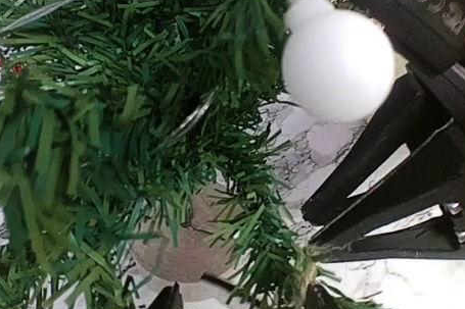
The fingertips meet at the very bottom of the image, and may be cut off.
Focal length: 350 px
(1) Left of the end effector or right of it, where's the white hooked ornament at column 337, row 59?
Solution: Right
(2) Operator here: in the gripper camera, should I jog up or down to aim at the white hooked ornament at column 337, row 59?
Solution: Up
